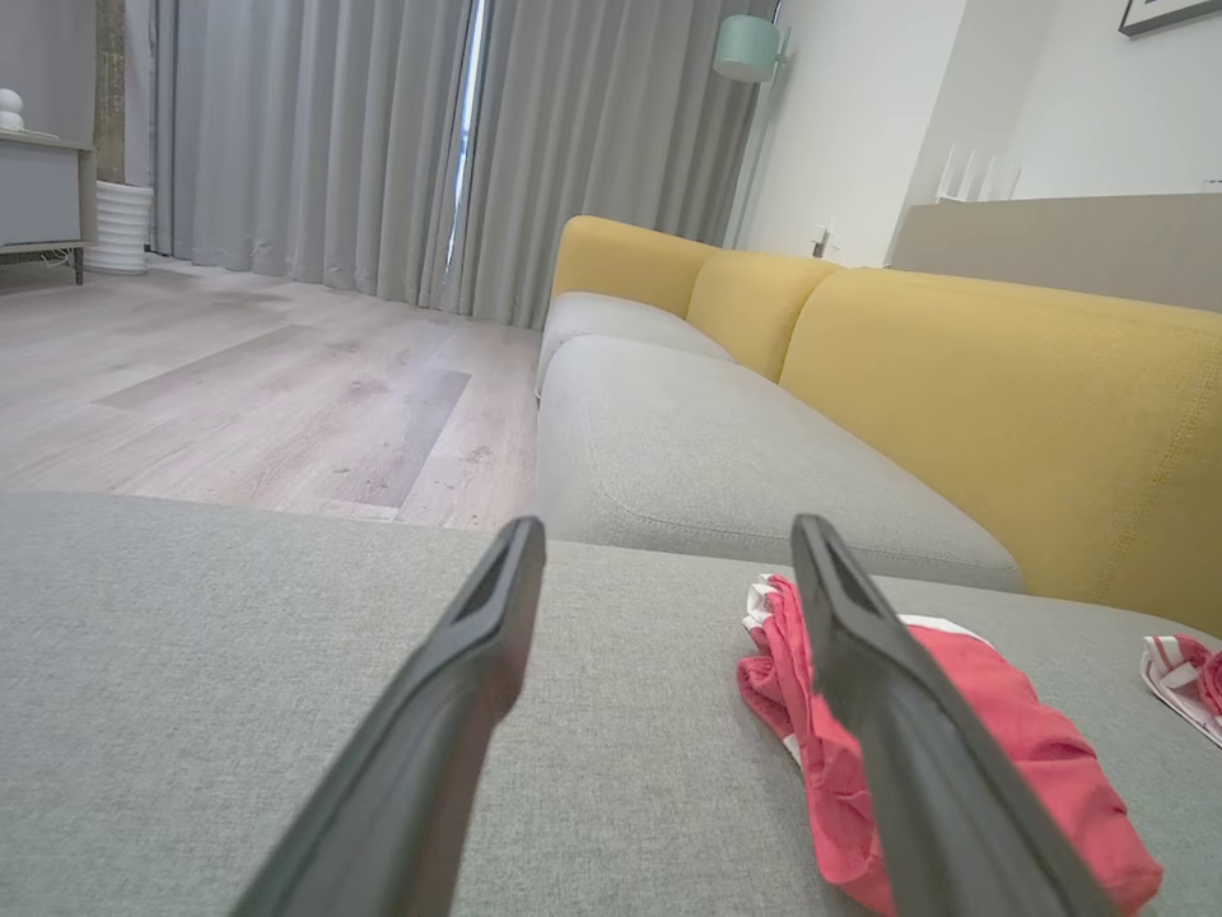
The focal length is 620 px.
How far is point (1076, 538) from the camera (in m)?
0.752
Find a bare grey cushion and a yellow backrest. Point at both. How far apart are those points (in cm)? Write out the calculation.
Bare grey cushion: at (689, 454), depth ≈ 75.1 cm
Yellow backrest: at (1129, 428), depth ≈ 71.0 cm
Gap in the image plane ≈ 51.2 cm
Depth gap = 75.1 - 71.0 = 4.1 cm
Total distance = sqrt(gap in the image plane^2 + depth gap^2) = sqrt(51.2^2 + 4.1^2) = 51.4 cm
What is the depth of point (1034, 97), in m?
1.708
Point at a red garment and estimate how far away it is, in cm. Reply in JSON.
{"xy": [1045, 746], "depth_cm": 25.5}
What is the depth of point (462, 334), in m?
2.997
